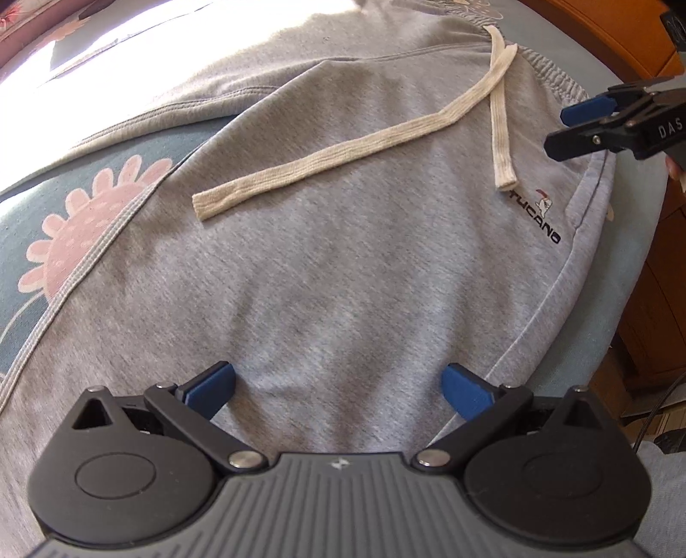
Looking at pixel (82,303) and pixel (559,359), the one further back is pixel (559,359).
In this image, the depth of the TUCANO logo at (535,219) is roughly 18.4 cm.
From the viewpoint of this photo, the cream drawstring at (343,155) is 17.6 cm away.
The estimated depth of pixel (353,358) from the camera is 14.9 cm.
